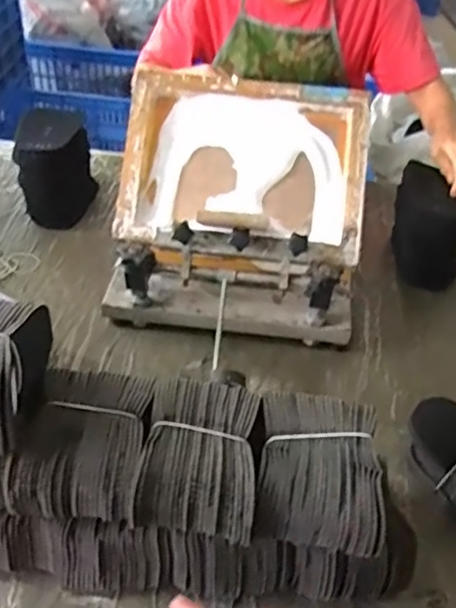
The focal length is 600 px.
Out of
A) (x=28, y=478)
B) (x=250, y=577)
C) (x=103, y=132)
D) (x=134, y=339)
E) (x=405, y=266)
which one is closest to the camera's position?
(x=28, y=478)

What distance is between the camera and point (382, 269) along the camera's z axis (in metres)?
1.035

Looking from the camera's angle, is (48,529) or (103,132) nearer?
(48,529)

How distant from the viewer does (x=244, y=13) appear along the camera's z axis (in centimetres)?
111.7

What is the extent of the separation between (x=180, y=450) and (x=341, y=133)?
0.564 metres

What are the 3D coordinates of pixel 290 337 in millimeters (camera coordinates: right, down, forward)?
(92, 50, 881)

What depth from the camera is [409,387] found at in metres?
0.831

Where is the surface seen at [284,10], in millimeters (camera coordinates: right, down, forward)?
(102, -528, 1098)

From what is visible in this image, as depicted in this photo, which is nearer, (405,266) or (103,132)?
(405,266)

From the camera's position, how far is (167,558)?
22.95 inches

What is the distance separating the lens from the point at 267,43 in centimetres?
111.8

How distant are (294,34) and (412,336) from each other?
23.48 inches

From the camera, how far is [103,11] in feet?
7.948

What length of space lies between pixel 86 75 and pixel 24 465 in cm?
205.9

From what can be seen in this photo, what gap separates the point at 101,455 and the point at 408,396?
45.9 cm

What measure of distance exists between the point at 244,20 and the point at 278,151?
0.361 metres

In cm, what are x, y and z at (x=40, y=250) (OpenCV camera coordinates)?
(-31.6, -8.9, 102.3)

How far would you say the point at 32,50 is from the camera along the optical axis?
217.8cm

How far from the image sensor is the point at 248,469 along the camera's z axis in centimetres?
53.3

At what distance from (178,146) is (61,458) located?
0.540 m

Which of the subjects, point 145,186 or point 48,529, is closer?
point 48,529

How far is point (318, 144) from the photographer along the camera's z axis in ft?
2.916

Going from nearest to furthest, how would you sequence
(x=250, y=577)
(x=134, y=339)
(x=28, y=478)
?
1. (x=28, y=478)
2. (x=250, y=577)
3. (x=134, y=339)
